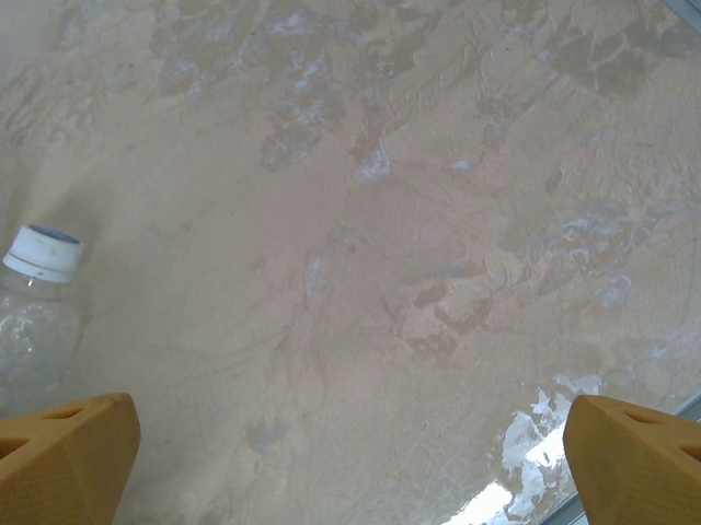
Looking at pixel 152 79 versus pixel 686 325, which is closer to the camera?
pixel 686 325

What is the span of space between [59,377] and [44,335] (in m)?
0.03

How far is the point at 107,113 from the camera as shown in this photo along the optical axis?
0.873 feet

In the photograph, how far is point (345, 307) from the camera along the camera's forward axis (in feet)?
0.78

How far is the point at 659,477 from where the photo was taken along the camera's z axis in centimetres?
6.6

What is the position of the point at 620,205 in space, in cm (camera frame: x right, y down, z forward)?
(14.3, -2.9, 22.4)

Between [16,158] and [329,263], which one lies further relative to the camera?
[16,158]

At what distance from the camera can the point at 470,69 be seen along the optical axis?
24.1 centimetres

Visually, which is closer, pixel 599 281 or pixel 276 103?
pixel 599 281

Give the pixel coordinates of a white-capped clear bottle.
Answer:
(43, 275)

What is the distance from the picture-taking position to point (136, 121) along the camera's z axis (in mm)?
263

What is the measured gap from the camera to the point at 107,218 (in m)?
0.26

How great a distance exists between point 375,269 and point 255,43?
0.15m

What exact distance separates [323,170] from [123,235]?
0.13 meters

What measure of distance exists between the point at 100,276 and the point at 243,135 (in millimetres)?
120

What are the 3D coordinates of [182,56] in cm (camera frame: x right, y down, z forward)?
(-10.2, -12.5, 26.4)

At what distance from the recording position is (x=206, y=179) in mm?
254

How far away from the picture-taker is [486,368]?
0.23 m
